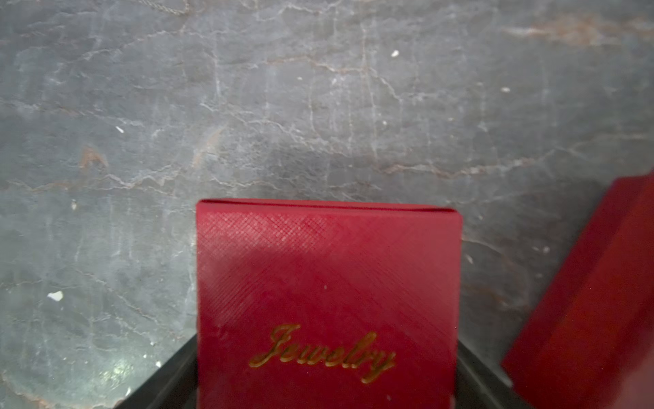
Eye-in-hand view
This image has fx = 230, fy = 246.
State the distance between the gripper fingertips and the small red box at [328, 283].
The small red box at [328, 283] is 1.6 inches away.
